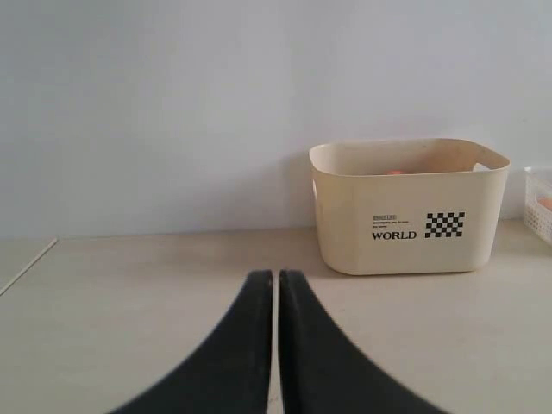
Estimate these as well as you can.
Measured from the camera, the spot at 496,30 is 62 cm away.
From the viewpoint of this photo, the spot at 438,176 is 52 cm away.
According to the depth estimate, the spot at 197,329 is 47 cm from the camera.
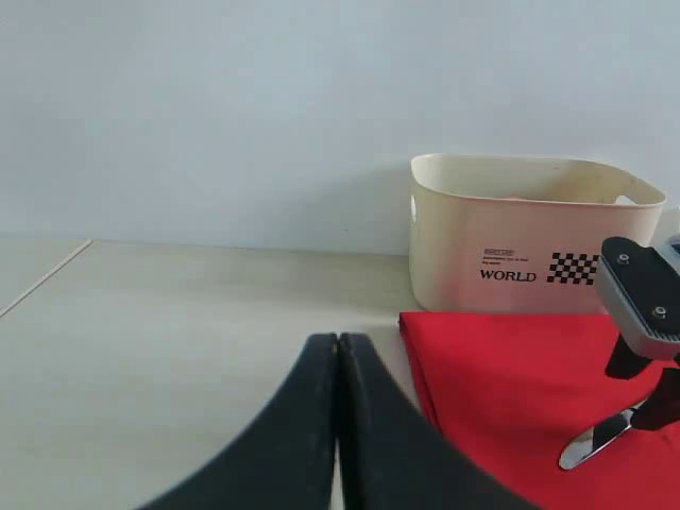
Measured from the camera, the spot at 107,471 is 36 cm away.
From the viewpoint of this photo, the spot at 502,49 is 58 cm away.
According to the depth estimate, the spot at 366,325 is 53 cm from the camera.
